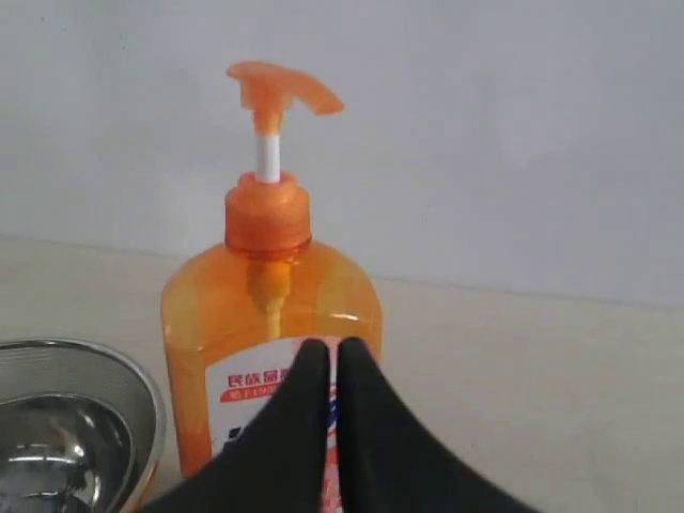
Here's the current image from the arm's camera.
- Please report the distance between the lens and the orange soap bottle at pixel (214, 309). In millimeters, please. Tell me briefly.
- 205 millimetres or so.
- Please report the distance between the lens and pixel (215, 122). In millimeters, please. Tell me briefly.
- 568 millimetres or so.
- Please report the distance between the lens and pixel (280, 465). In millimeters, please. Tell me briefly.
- 69 millimetres or so.
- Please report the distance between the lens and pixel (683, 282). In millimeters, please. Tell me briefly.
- 563 millimetres or so.
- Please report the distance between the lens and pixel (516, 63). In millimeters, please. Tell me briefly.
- 495 millimetres or so.
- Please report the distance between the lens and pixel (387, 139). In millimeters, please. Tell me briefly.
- 545 millimetres or so.
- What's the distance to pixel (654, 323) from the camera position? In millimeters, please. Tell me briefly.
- Approximately 563 millimetres.
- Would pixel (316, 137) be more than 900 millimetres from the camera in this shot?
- no
